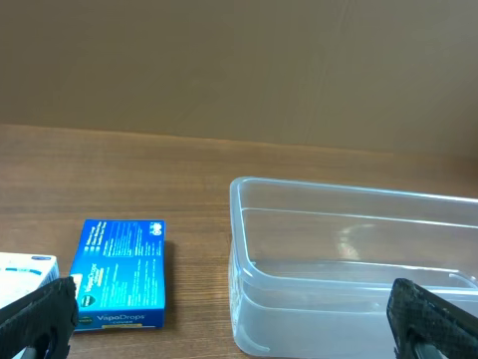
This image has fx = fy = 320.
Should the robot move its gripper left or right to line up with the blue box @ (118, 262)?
Left
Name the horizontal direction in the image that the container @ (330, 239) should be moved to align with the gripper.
Left
